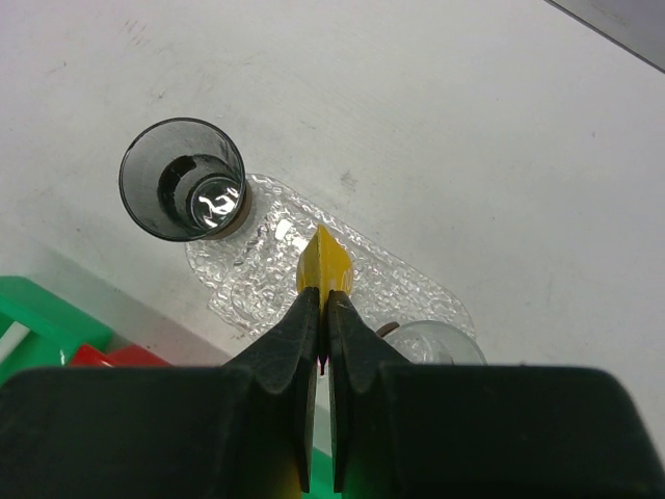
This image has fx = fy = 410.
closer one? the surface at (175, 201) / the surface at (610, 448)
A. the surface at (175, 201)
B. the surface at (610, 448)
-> B. the surface at (610, 448)
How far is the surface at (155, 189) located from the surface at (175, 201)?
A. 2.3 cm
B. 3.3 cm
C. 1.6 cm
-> B. 3.3 cm
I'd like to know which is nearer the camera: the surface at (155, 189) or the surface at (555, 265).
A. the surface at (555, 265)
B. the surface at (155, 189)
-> B. the surface at (155, 189)
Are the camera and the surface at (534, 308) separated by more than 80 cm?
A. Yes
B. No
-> B. No
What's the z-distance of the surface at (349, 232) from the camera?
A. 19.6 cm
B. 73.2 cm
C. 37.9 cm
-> C. 37.9 cm
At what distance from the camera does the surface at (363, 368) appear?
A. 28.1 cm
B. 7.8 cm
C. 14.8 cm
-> B. 7.8 cm
